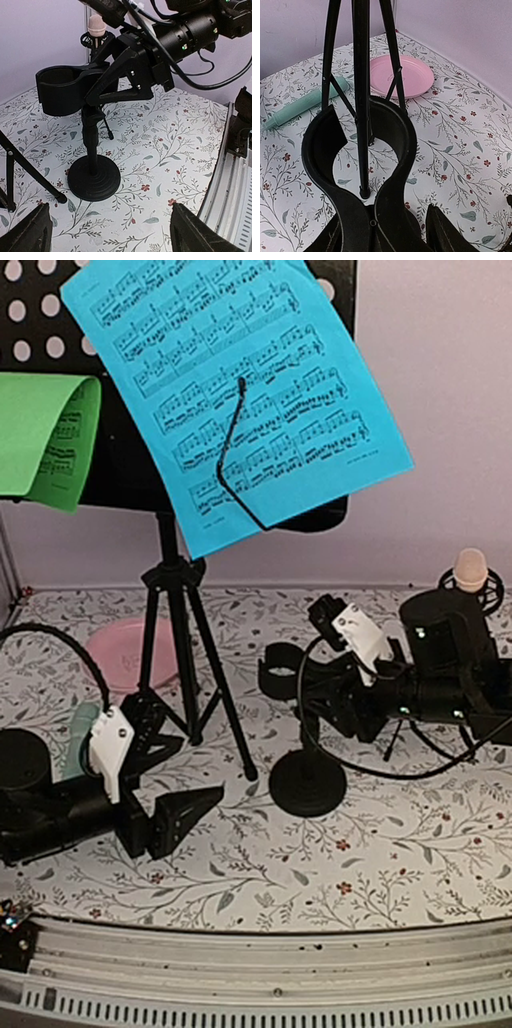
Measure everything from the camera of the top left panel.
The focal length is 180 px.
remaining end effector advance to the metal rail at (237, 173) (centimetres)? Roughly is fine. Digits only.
20
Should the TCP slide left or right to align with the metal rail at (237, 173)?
right
